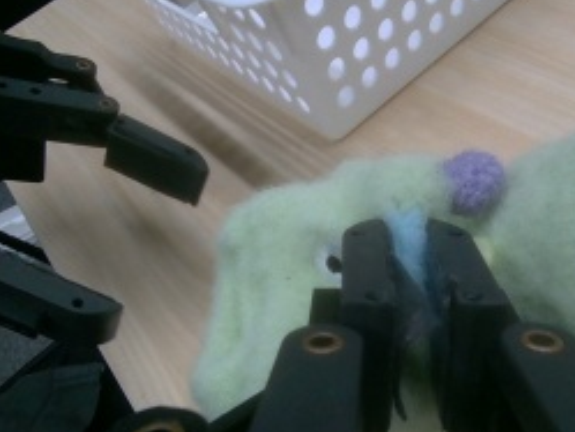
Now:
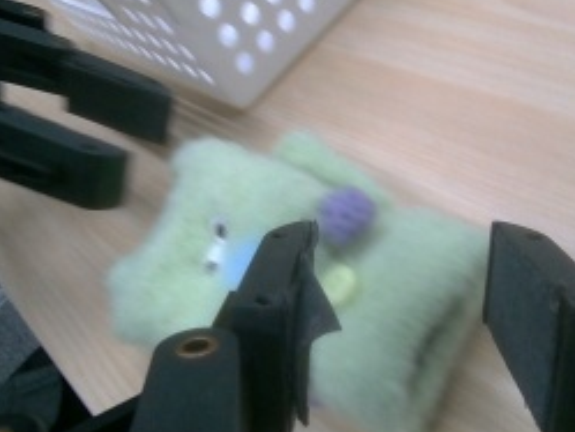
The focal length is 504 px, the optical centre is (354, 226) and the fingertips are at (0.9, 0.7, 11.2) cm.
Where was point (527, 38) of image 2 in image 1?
out of view
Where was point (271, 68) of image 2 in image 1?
[368, 104]
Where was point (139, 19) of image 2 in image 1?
[246, 39]
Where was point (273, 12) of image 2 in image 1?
[382, 49]
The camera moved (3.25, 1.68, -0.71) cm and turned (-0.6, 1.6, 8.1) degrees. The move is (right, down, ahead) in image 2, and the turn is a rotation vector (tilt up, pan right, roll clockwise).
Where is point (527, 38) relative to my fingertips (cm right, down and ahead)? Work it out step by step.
Match in image 1: out of view, so can't triangulate
Depth ~ 21.4 cm
Right of the camera = (x - centre x) * depth / focal length = (527 - 354) * 21.4 / 504 = 7.3 cm
Down from the camera = (y - centre y) * depth / focal length = (38 - 226) * 21.4 / 504 = -8.0 cm
From the fingertips = (right, down, depth) - fingertips = (7.3, -8.0, 21.4) - (0.9, 0.7, 11.2) = (6.4, -8.7, 10.2) cm
Between the fingers? no
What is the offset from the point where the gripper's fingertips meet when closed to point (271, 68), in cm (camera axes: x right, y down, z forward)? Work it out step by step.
Match in image 1: (368, 104)
Lens distortion: small
With the camera's turn undone = (368, 104) rotated by (0.6, -1.6, -8.1) degrees = (336, 99)
Disparity in x = 336 - 271 = 65 px
Pixels from centre = 336 - 354 = -18 px
Depth = (focal length * move right - pixels from centre * move ahead) / disparity = (504 * 3.25 - (-18) * (-0.71)) / 65 = (1638 - 12.78) / 65 = 1625.22 / 65 = 25.0 cm
Right of the camera = (x - centre x) * depth / focal length = (271 - 354) * 25.0 / 504 = -4.1 cm
Down from the camera = (y - centre y) * depth / focal length = (68 - 226) * 25.0 / 504 = -7.8 cm
From the fingertips = (right, down, depth) - fingertips = (-4.1, -7.8, 25.0) - (0.9, 0.7, 11.2) = (-5.0, -8.5, 13.8) cm
Between the fingers? no
